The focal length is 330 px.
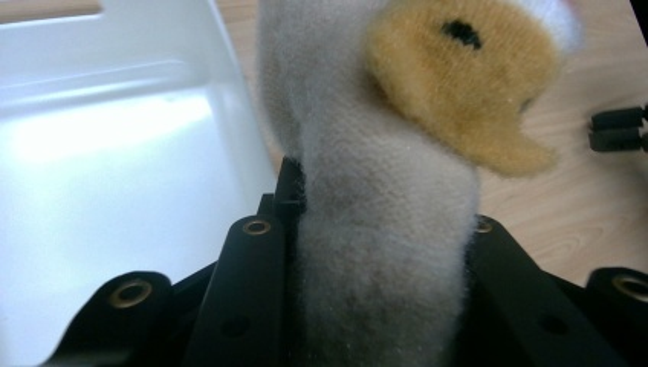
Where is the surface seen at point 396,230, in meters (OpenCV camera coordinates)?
(0.014, 0.009, 0.063)

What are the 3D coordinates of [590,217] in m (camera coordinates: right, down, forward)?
(0.294, 0.038, 0.363)

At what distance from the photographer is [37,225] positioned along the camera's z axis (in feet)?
0.760

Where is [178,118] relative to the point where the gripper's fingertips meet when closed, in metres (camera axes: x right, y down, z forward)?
(-0.123, -0.048, 0.160)

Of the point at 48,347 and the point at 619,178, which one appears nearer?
the point at 48,347

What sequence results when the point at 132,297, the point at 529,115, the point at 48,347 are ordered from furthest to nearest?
the point at 529,115, the point at 48,347, the point at 132,297

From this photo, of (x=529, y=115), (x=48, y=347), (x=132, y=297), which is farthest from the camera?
(x=529, y=115)

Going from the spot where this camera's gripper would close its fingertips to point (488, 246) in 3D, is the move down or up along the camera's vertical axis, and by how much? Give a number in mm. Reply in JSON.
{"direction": "down", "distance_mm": 19}

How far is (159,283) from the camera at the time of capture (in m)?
0.063

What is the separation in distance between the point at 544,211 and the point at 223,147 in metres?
0.330

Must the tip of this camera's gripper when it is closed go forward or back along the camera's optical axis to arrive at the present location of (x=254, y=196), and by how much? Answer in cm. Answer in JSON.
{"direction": "forward", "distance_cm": 16.6}

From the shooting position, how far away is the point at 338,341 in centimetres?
6.7

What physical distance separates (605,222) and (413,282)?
0.428 metres

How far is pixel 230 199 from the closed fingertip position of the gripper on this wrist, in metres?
0.181

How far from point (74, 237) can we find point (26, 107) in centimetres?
10.2

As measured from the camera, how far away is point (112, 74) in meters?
0.259

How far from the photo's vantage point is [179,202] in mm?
258

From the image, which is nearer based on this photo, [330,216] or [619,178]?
[330,216]

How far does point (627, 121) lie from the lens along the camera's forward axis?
0.347m

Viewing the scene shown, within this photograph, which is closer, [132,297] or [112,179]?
[132,297]

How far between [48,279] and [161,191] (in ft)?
0.305

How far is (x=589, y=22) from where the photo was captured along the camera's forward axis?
414 millimetres

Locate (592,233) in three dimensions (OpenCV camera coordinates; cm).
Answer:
(29.3, 5.4, 36.0)

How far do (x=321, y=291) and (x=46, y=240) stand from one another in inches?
10.05

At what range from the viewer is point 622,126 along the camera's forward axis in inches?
13.79

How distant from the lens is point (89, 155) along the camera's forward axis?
0.809ft

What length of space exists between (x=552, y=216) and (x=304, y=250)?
37.1cm
